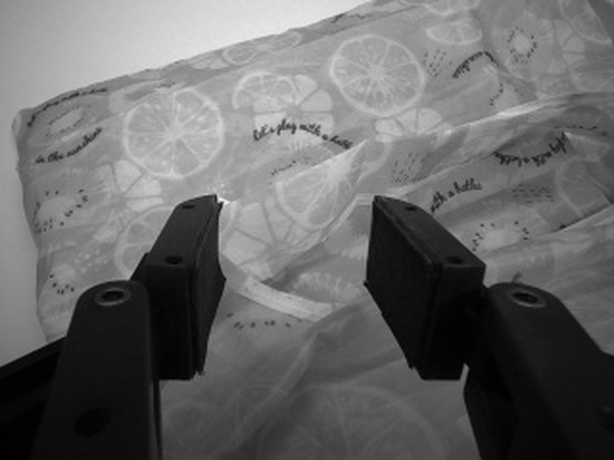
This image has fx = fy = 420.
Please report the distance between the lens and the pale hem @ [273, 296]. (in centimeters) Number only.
14.3
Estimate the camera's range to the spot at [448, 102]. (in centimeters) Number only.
22.0
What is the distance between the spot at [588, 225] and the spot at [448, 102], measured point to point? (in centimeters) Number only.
8.6
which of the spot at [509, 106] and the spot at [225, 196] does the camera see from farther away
spot at [509, 106]
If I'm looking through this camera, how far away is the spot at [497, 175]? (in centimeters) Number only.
20.5
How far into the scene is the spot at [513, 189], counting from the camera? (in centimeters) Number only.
20.3
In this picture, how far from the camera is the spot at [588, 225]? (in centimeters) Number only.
18.1
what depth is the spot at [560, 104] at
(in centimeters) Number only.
19.6
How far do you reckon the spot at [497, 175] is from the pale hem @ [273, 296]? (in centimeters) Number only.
12.8
